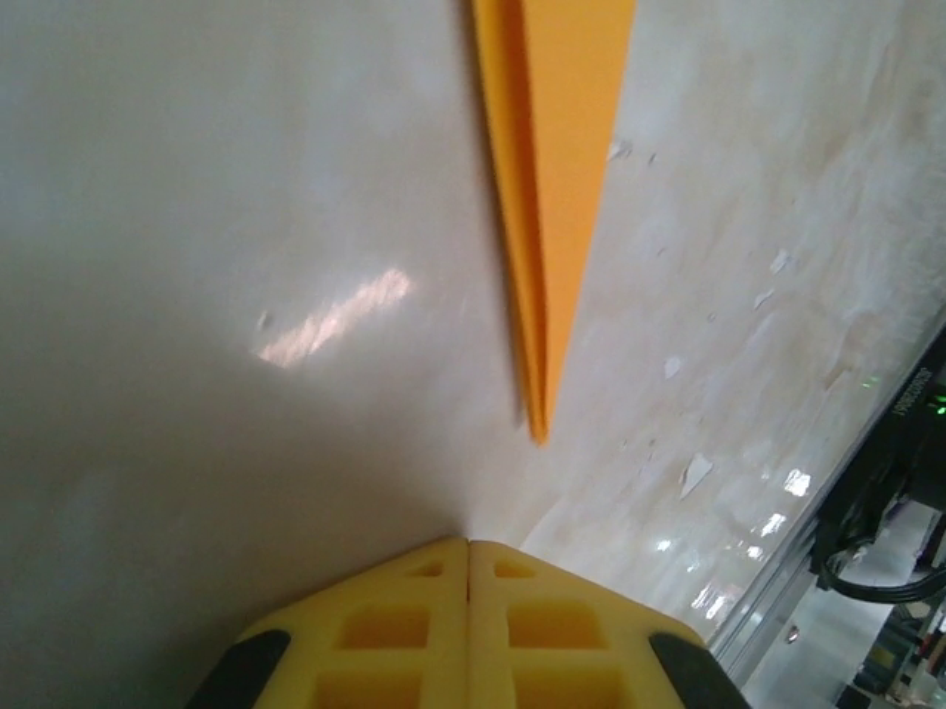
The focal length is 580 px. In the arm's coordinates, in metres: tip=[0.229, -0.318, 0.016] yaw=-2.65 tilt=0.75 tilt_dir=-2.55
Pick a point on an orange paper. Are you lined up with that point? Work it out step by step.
Orange paper: pixel (553, 55)
Going straight down, the gripper lands at: (461, 566)
Error right in the picture: about 0.011 m
Error up in the picture: about 0.075 m
Picture right, in the arm's axes = (cos(yaw), sin(yaw)) = (cos(-2.65), sin(-2.65)) = (-0.882, -0.472)
Picture up, in the arm's axes = (-sin(yaw), cos(yaw)) = (0.472, -0.882)
Move = error right * picture right + error up * picture up = 0.011 * (-0.882, -0.472) + 0.075 * (0.472, -0.882) = (0.026, -0.071) m
New position = tip + move = (0.229, -0.318) + (0.026, -0.071) = (0.255, -0.389) m
Length of the move = sqrt(0.026^2 + (-0.071)^2) = 0.076 m
Lined up (within 0.02 m)? 0.076 >= 0.02, so no
